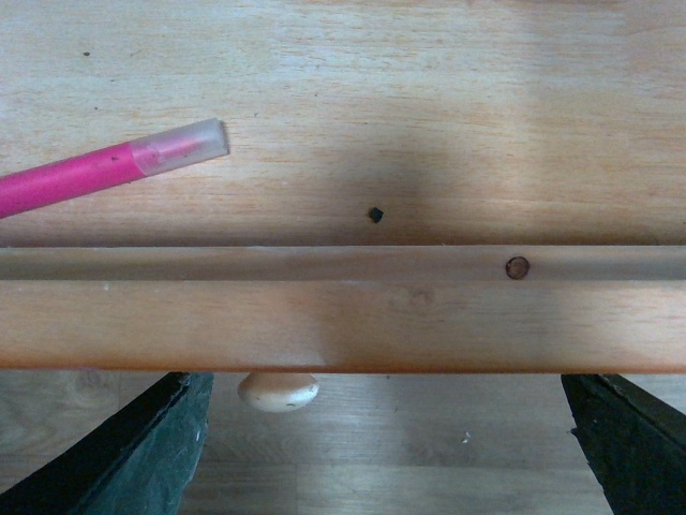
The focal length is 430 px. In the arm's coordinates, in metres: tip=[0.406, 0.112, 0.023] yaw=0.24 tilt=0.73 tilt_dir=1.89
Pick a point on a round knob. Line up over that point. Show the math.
Round knob: at (280, 391)
Where the gripper would land: (377, 358)
Error right in the image ≈ -0.027 m
Error up in the image ≈ -0.011 m
Image right, in the arm's axes = (cos(yaw), sin(yaw)) = (cos(0.24), sin(0.24)) = (0.971, 0.238)
Image up, in the arm's axes = (-sin(yaw), cos(yaw)) = (-0.238, 0.971)
Move = error right · image right + error up · image up = -0.027 · (0.971, 0.238) + (-0.011) · (-0.238, 0.971) = (-0.024, -0.017) m
Target = tip + move = (0.406, 0.112) + (-0.024, -0.017) = (0.382, 0.095) m
Distance to move = √((-0.024)² + (-0.017)²) = 0.029 m
Lined up to begin with (within 0.02 m)? 0.029 ≥ 0.02, so no
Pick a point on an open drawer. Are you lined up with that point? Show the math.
Open drawer: at (343, 311)
Where the gripper would land: (377, 358)
Error right in the image ≈ -0.007 m
Error up in the image ≈ 0.007 m
Image right, in the arm's axes = (cos(yaw), sin(yaw)) = (cos(0.24), sin(0.24)) = (0.971, 0.238)
Image up, in the arm's axes = (-sin(yaw), cos(yaw)) = (-0.238, 0.971)
Move = error right · image right + error up · image up = -0.007 · (0.971, 0.238) + 0.007 · (-0.238, 0.971) = (-0.008, 0.005) m
Target = tip + move = (0.406, 0.112) + (-0.008, 0.005) = (0.398, 0.117) m
Distance to move = √((-0.008)² + 0.005²) = 0.009 m
Lined up (within 0.02 m)? 0.009 < 0.02, so yes
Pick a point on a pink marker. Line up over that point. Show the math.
Pink marker: at (108, 168)
Where the gripper would land: (377, 358)
Error right in the image ≈ -0.101 m
Error up in the image ≈ 0.067 m
Image right, in the arm's axes = (cos(yaw), sin(yaw)) = (cos(0.24), sin(0.24)) = (0.971, 0.238)
Image up, in the arm's axes = (-sin(yaw), cos(yaw)) = (-0.238, 0.971)
Move = error right · image right + error up · image up = -0.101 · (0.971, 0.238) + 0.067 · (-0.238, 0.971) = (-0.114, 0.041) m
Target = tip + move = (0.406, 0.112) + (-0.114, 0.041) = (0.292, 0.153) m
Distance to move = √((-0.114)² + 0.041²) = 0.121 m
Lined up to begin with (within 0.02 m)? 0.121 ≥ 0.02, so no
